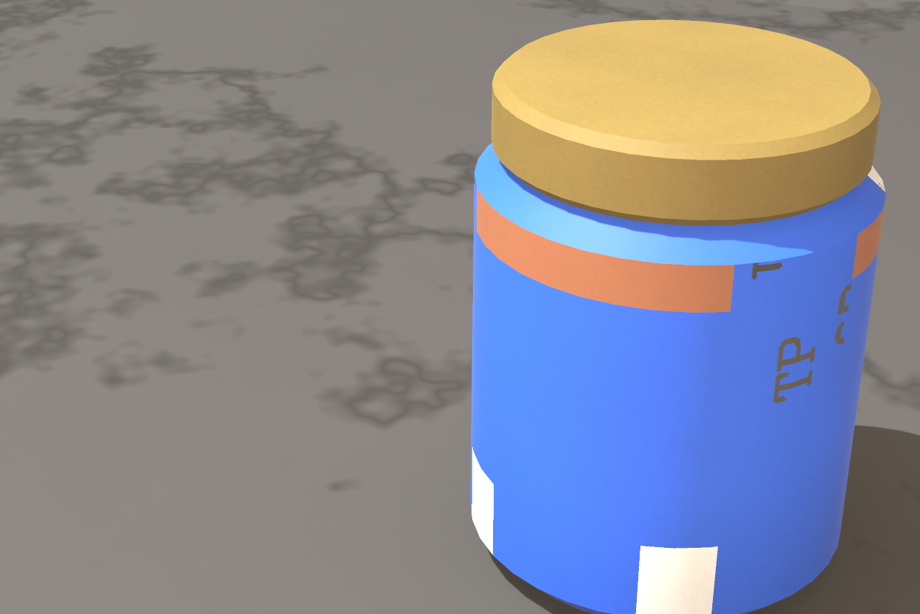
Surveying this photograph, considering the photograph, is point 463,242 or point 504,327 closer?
point 504,327

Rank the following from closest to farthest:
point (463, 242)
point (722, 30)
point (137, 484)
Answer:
point (722, 30), point (137, 484), point (463, 242)

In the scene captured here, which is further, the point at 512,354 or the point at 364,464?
the point at 364,464

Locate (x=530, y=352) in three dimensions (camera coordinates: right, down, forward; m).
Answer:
(0.013, 0.008, 0.307)

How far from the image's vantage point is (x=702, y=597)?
0.317 m

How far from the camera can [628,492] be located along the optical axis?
308 millimetres

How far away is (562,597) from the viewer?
32.5 centimetres

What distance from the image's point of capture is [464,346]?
427 millimetres

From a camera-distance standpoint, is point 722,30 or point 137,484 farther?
point 137,484

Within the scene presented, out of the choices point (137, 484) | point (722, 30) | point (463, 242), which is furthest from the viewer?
point (463, 242)

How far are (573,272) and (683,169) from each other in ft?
0.090

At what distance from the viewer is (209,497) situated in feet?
1.202

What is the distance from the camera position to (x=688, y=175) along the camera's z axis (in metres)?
0.281

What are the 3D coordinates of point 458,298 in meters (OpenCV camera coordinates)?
(0.000, -0.002, 0.451)

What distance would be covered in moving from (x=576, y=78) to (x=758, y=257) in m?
0.050

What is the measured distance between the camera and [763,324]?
0.292 metres

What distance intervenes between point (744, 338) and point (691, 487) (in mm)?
31

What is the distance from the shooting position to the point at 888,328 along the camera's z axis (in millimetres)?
438

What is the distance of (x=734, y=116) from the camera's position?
29.2cm

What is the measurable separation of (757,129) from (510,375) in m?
0.066

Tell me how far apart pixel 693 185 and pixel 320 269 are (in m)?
0.201

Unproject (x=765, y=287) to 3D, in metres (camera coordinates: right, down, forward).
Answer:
(0.053, -0.003, 0.289)

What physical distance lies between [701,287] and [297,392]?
14.6 centimetres
